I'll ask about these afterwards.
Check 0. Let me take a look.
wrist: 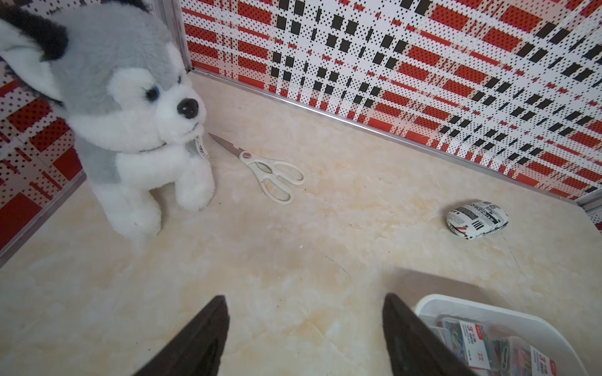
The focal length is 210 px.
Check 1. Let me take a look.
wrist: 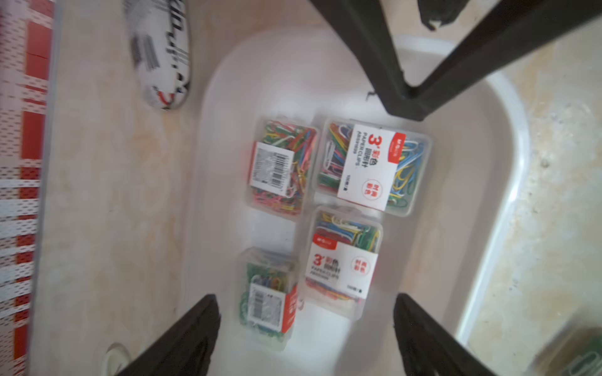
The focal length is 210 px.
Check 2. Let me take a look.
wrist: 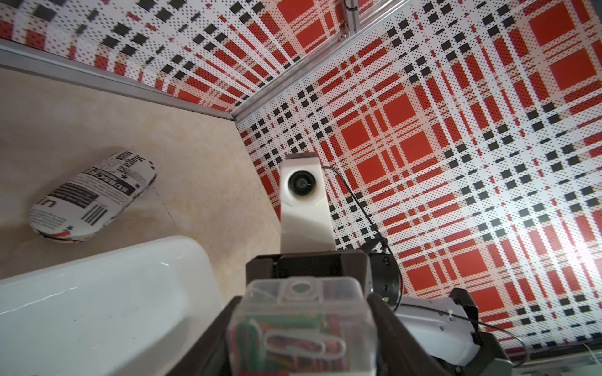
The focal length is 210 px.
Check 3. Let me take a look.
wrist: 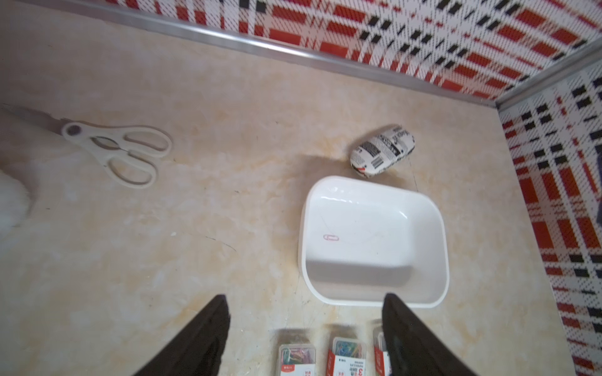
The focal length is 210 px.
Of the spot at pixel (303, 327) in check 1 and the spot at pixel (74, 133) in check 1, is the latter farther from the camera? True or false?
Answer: true
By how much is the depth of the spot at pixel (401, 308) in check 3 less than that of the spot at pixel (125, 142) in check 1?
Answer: 6.2 in
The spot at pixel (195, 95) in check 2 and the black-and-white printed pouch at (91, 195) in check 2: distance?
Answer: about 15.9 in
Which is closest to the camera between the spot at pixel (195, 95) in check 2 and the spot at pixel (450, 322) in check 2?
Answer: the spot at pixel (450, 322) in check 2
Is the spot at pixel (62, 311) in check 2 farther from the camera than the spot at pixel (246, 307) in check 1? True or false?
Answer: true
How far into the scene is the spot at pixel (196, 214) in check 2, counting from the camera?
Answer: about 16.7 in
